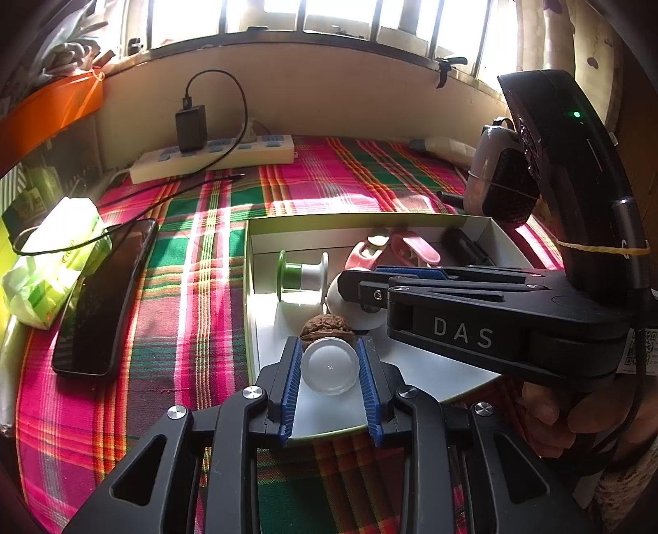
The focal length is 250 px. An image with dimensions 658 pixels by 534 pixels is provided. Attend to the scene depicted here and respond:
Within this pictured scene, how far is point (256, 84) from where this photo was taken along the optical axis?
33.2 cm

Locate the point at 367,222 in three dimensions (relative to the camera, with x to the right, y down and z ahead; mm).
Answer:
(31, -46, 197)

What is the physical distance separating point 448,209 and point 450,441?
29.4cm

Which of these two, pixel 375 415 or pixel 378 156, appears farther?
pixel 378 156

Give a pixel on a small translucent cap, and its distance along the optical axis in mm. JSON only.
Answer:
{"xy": [329, 366], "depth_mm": 109}

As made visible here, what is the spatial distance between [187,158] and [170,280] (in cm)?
21.5

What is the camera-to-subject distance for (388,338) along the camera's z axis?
6.24 inches

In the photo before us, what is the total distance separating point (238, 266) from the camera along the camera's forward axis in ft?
0.615

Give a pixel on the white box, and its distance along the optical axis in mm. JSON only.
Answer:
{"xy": [448, 372], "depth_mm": 144}

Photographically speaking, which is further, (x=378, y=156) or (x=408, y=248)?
(x=378, y=156)

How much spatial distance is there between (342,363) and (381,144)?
0.477 metres

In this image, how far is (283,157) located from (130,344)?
0.970 ft

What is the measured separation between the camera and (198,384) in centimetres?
12.3

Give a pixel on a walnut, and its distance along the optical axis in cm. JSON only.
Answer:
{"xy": [326, 325], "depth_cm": 13.3}

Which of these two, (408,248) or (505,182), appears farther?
(505,182)

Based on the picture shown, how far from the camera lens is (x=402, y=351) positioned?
6.03 inches

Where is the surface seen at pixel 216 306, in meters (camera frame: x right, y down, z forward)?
(-0.077, 0.019, 0.161)

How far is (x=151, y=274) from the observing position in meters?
0.171

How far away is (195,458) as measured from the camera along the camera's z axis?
0.187 ft

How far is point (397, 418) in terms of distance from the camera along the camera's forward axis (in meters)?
0.069
